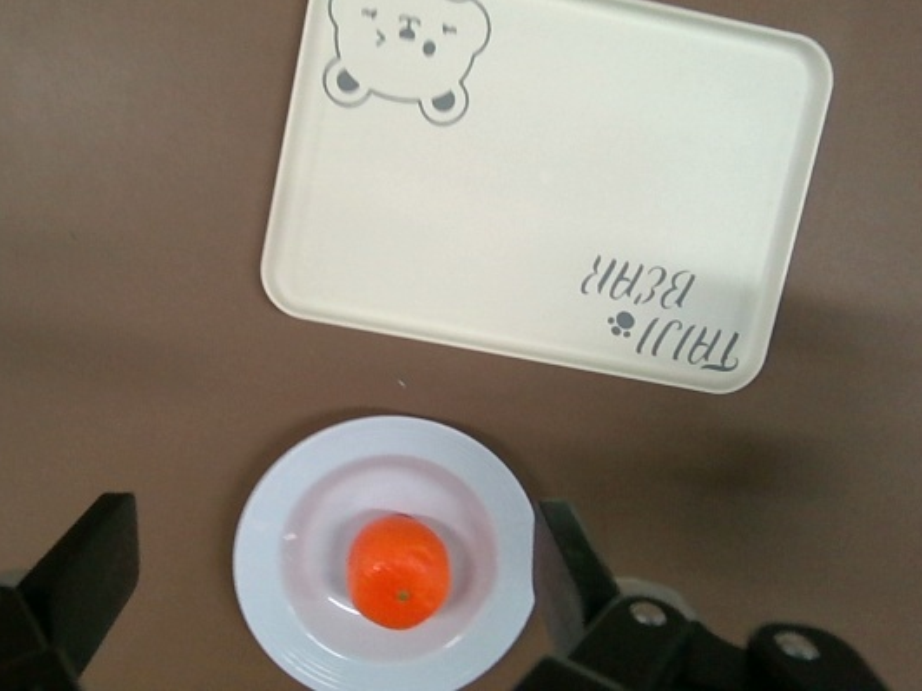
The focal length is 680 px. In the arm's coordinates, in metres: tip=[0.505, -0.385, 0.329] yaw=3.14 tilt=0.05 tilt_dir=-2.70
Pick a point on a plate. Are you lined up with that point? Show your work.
Plate: pixel (278, 554)
Going straight down, the gripper lands at: (347, 335)
Error right in the image ≈ -0.054 m
Error up in the image ≈ -0.157 m
Image right, in the arm's axes = (cos(yaw), sin(yaw)) = (cos(3.14), sin(3.14)) = (-1.000, 0.002)
Image up, in the arm's axes = (-sin(yaw), cos(yaw)) = (-0.002, -1.000)
Move = error right * image right + error up * image up = -0.054 * (-1.000, 0.002) + (-0.157) * (-0.002, -1.000) = (0.054, 0.157) m
Target = tip + move = (0.505, -0.385) + (0.054, 0.157) = (0.559, -0.228) m
Length of the move = sqrt(0.054^2 + 0.157^2) = 0.166 m
Lined up (within 0.02 m)? 0.166 >= 0.02, so no
